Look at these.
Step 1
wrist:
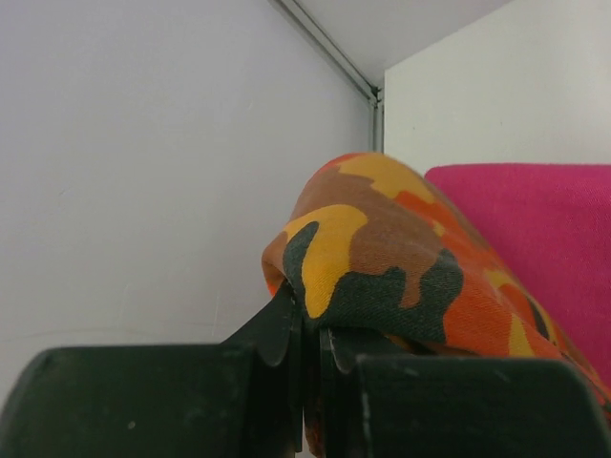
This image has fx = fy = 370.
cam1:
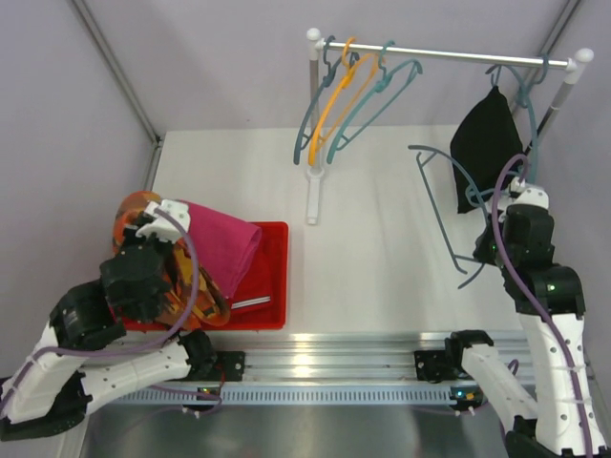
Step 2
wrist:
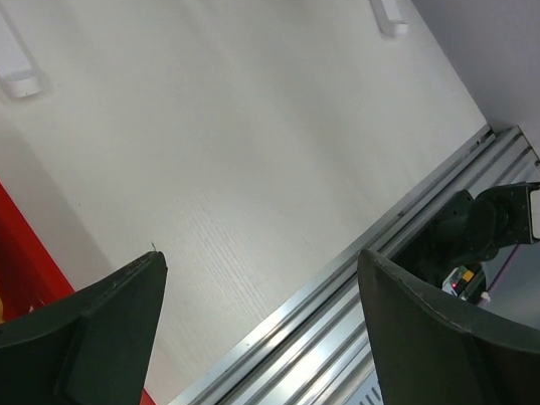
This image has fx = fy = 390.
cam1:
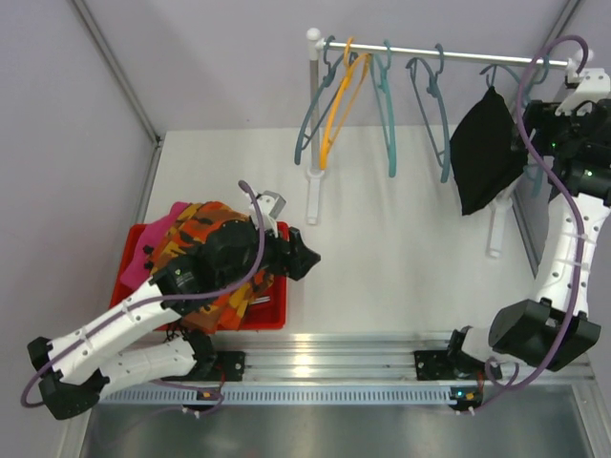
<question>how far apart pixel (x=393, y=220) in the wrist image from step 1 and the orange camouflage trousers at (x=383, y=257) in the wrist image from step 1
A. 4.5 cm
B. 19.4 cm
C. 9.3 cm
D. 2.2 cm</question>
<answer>D.</answer>
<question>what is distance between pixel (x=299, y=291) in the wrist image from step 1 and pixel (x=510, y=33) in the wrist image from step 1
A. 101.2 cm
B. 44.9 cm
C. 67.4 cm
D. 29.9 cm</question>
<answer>C.</answer>
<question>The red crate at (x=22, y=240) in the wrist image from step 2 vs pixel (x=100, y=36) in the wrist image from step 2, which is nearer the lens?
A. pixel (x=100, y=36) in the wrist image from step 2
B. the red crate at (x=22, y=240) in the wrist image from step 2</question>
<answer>B.</answer>
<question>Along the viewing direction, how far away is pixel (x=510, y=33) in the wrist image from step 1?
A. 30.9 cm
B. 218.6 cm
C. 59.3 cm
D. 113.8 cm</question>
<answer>C.</answer>
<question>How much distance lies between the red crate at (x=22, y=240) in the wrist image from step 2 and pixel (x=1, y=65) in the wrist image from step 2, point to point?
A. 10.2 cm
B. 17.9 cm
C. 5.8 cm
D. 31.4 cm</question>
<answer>B.</answer>
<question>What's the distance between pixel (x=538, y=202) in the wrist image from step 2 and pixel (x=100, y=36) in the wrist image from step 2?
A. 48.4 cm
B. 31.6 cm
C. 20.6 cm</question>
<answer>A.</answer>
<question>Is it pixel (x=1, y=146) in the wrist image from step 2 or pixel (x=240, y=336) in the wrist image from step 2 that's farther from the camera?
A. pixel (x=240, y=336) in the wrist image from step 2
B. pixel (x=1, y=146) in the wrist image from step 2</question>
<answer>A.</answer>
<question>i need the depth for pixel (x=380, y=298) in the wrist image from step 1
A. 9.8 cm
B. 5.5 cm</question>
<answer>A.</answer>
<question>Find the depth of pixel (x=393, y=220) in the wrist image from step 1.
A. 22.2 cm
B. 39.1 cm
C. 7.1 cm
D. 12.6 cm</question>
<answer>D.</answer>
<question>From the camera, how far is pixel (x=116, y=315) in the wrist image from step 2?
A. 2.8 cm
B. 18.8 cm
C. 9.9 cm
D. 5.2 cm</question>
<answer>C.</answer>
